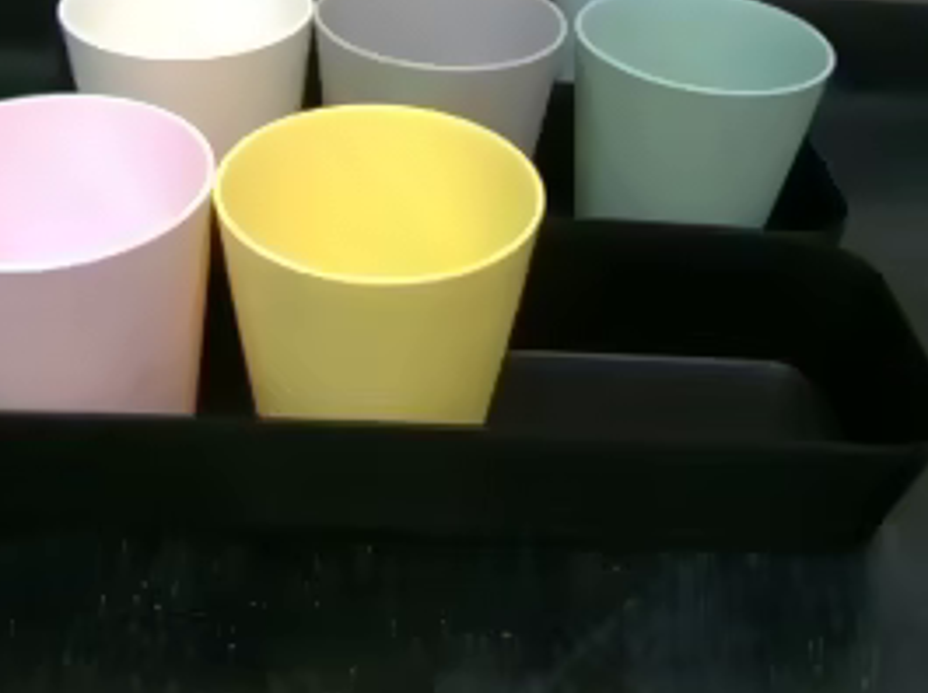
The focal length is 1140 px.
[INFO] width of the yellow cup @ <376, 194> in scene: 0.06 m
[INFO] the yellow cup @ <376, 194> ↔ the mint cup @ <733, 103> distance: 0.10 m
